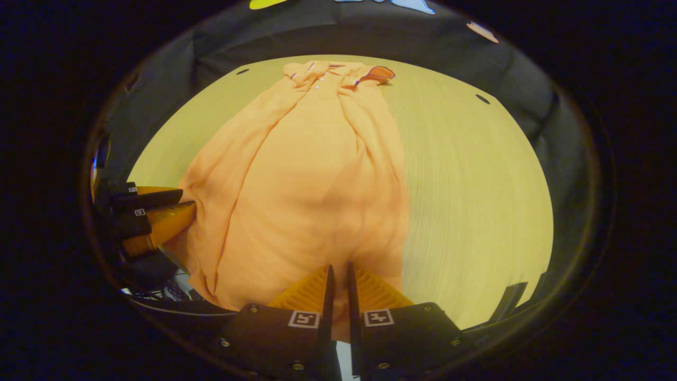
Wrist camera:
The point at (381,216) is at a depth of 15.2 cm.
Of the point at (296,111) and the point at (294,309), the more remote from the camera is the point at (296,111).
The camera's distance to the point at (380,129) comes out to 19.5 cm.
